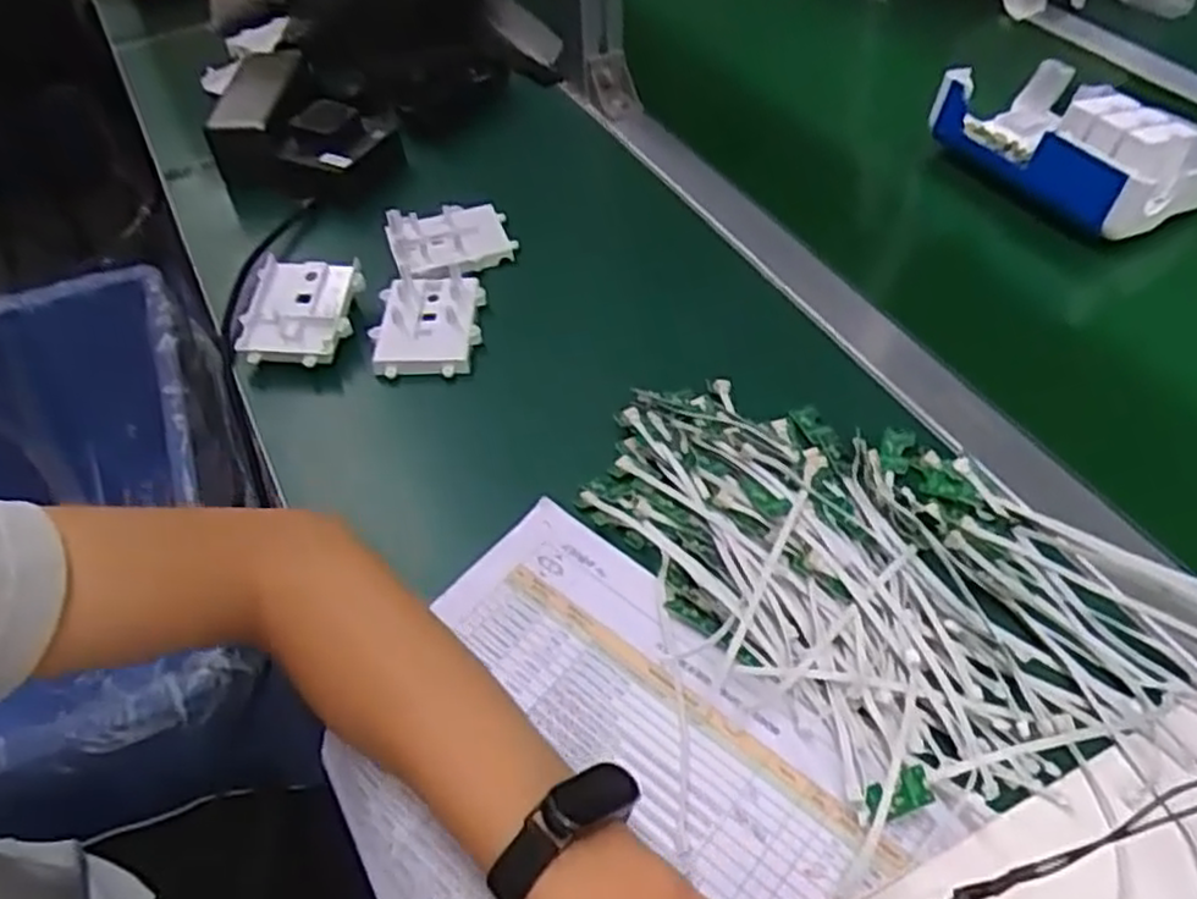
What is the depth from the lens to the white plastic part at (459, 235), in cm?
62.9
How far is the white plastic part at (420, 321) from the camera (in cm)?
57.9
